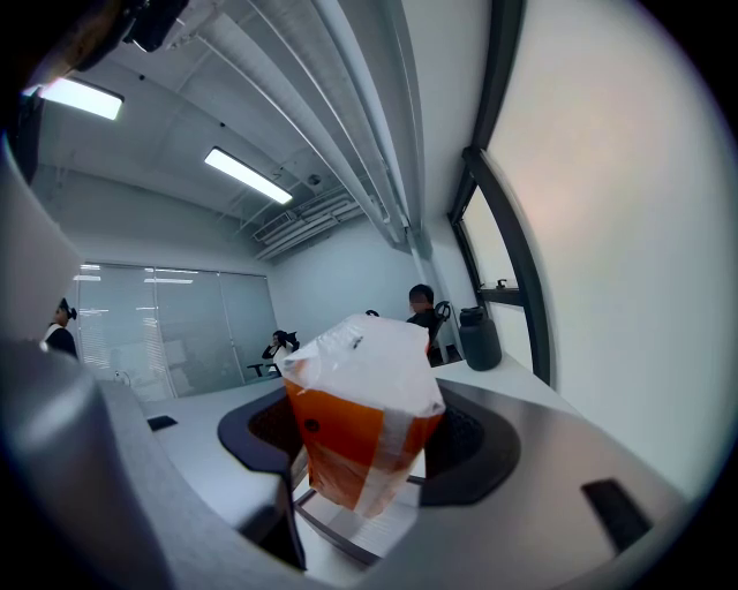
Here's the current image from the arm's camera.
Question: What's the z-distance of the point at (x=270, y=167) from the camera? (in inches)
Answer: About 81.2in.

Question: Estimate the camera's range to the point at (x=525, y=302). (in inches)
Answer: It's about 28.8in away.

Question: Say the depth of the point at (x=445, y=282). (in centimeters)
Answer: It's roughly 170.4cm from the lens.

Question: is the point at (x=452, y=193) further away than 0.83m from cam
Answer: yes

